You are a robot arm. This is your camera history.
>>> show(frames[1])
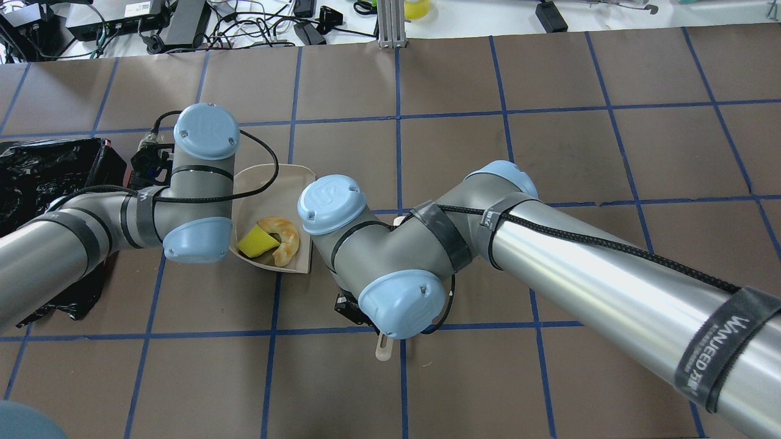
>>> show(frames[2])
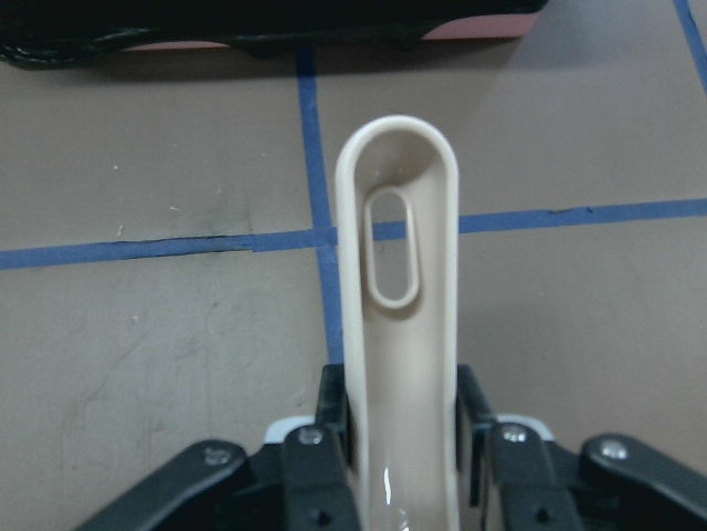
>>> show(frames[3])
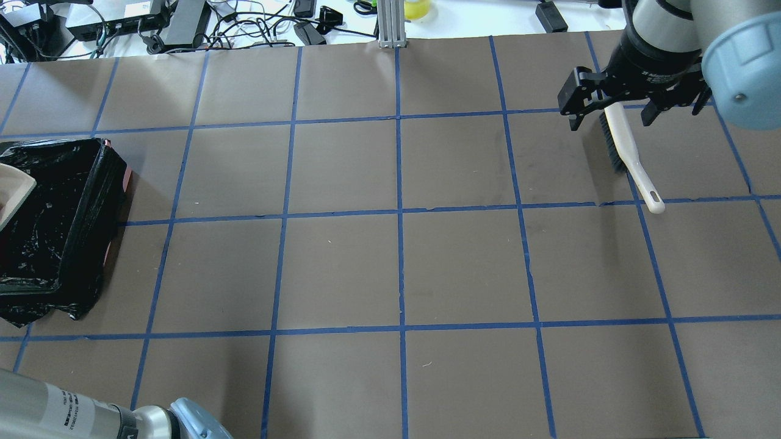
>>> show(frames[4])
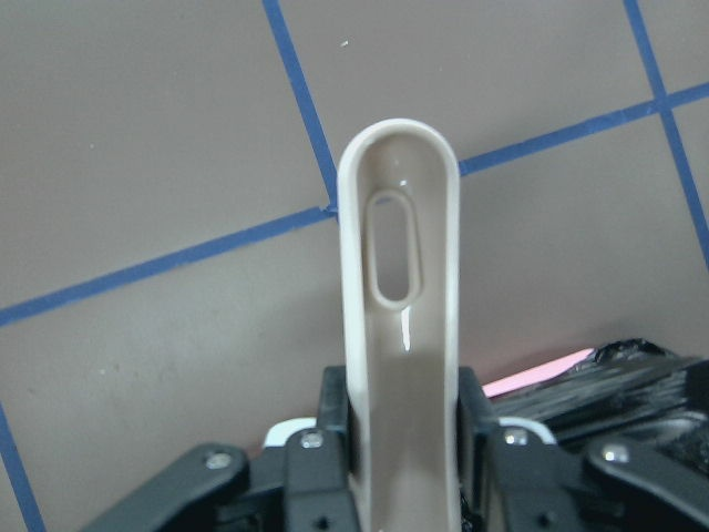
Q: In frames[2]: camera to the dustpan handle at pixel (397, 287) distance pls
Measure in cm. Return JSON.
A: {"estimate_cm": 26.3}
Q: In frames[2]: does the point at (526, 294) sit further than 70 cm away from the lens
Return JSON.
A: {"estimate": false}
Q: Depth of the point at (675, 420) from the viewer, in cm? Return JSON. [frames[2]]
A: {"estimate_cm": 24.9}
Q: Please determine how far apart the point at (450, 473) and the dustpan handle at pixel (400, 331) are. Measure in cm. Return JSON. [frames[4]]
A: {"estimate_cm": 4.1}
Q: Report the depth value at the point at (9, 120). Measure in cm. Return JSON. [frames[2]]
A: {"estimate_cm": 28.3}
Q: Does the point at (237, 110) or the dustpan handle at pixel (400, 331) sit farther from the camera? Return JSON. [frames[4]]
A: {"estimate": "point at (237, 110)"}
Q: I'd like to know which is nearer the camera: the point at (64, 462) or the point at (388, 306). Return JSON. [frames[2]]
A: {"estimate": "point at (388, 306)"}
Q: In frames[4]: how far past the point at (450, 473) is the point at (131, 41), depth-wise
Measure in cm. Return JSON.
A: {"estimate_cm": 18.4}
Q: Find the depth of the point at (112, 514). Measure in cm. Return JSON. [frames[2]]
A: {"estimate_cm": 8.7}
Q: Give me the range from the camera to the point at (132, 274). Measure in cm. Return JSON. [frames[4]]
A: {"estimate_cm": 32.4}
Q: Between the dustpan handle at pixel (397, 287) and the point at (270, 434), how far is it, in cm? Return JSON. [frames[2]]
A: {"estimate_cm": 15.3}
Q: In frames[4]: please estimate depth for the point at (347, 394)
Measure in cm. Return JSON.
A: {"estimate_cm": 13.9}
